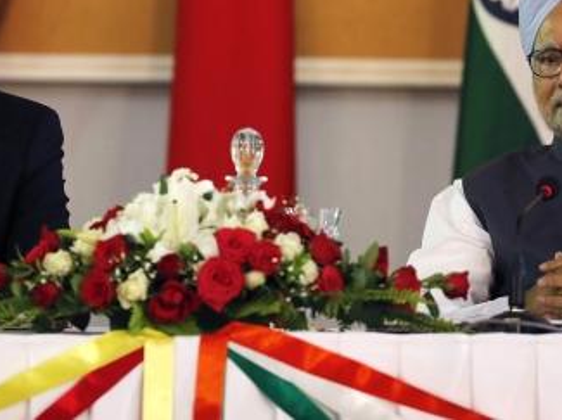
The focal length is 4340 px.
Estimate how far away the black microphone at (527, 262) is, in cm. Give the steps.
Opposite edges: (544, 177), (511, 310)
Real span parallel to the image plane ≈ 21.2 cm
Span in the image = √((544 − 511)² + (310 − 177)²) = 137 px
Distance = focal length × real span ÷ span in the image = 4340 × 21.2 ÷ 137 = 671.6 cm
